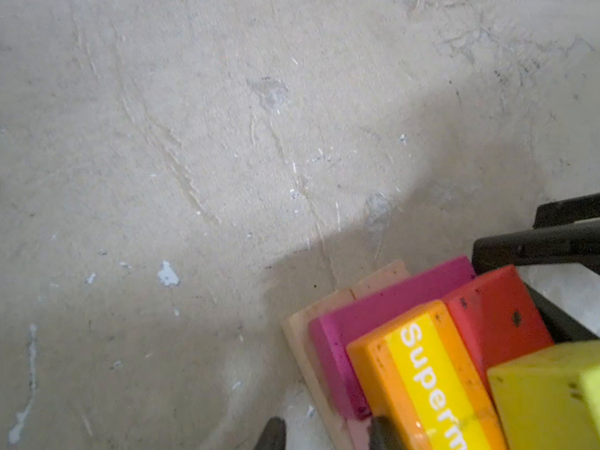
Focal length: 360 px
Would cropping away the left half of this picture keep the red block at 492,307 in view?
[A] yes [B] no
A

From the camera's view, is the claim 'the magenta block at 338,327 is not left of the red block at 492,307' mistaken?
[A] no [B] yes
B

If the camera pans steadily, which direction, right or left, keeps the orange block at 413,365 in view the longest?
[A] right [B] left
A

